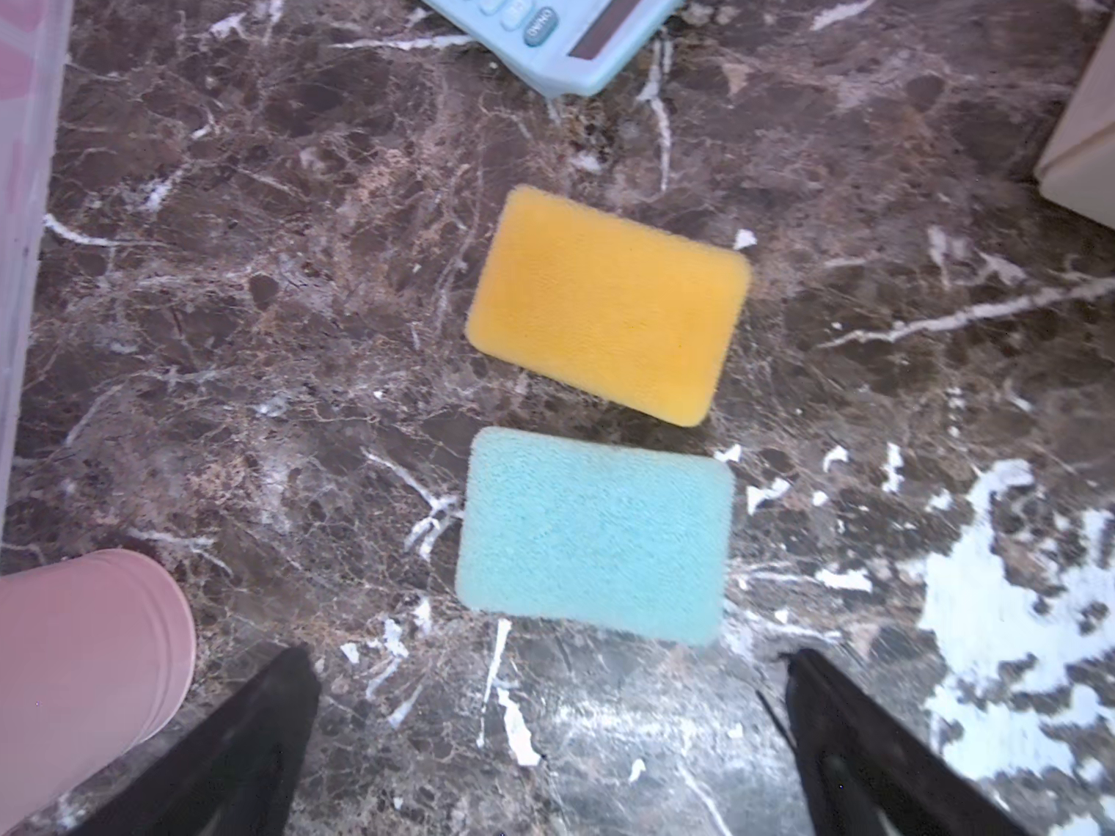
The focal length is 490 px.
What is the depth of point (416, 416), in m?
0.24
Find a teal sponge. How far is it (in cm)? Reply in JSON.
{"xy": [596, 536], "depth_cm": 20.3}
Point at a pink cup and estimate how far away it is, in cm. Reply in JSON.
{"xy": [12, 664], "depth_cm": 17.3}
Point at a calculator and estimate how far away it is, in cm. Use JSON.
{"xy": [546, 9], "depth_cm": 21.7}
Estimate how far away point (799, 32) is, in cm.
23.4
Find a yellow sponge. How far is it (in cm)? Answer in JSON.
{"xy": [607, 303], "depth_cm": 20.7}
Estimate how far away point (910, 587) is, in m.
0.21
